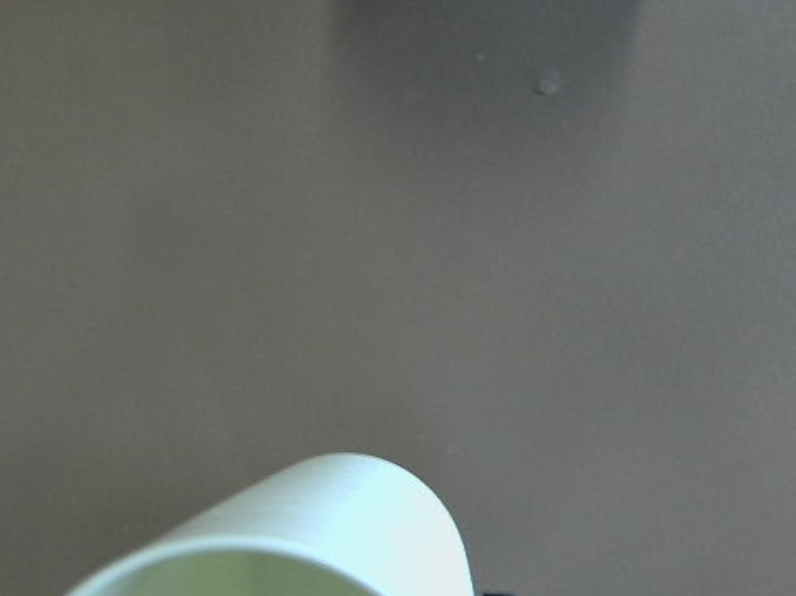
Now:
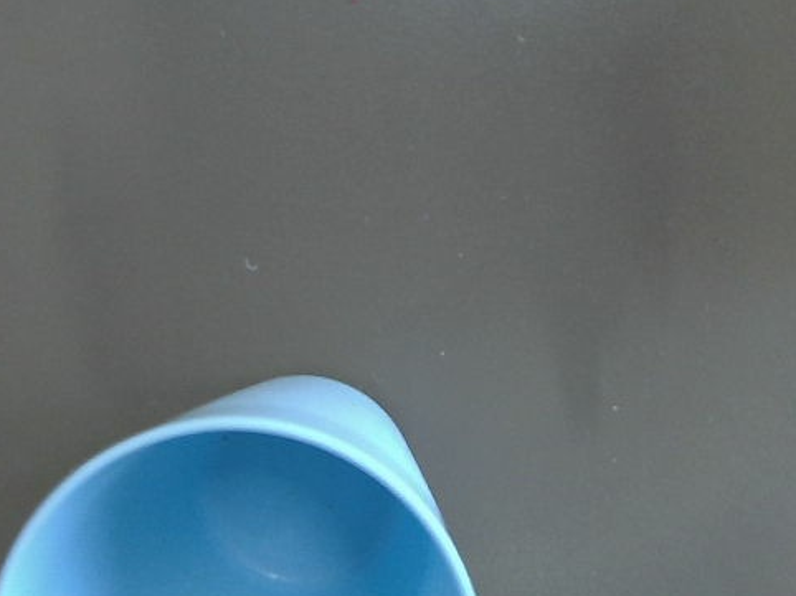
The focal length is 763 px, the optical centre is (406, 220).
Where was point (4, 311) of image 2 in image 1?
out of view
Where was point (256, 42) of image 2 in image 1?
out of view
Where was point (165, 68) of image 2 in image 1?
out of view
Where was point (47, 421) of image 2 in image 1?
out of view
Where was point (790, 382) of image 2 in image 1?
out of view
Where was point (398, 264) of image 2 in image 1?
out of view
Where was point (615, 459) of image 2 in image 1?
out of view
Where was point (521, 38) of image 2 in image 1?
out of view
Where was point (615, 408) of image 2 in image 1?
out of view
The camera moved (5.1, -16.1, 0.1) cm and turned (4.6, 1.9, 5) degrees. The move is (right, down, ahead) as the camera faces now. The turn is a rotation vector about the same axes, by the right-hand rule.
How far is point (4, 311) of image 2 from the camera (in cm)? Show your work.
Match in image 1: out of view, so can't triangulate
Depth by eye ≈ 20.0 cm
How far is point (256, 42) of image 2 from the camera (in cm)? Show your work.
Match in image 1: out of view, so can't triangulate
Depth by eye ≈ 20.0 cm
